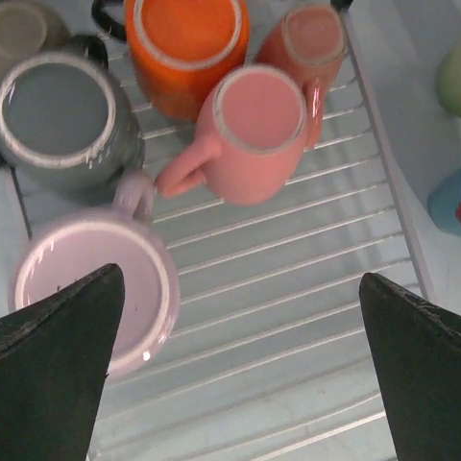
If someone viewed this photo upside down, would the speckled pink mug at (96,237) look higher than the pink cup at (240,158) to them? yes
If the image were rotated 90 degrees counterclockwise, would the pink cup at (240,158) be below or above the speckled pink mug at (96,237)? above
Does a tool sliding straight from the speckled pink mug at (96,237) to the pink cup at (240,158) move toward the image's left edge? no
Calling sorted(objects, key=lambda o: o.y) on pixel coordinates with y pointing down, which is first, the speckled pink mug at (96,237) or the pink cup at (240,158)? the pink cup
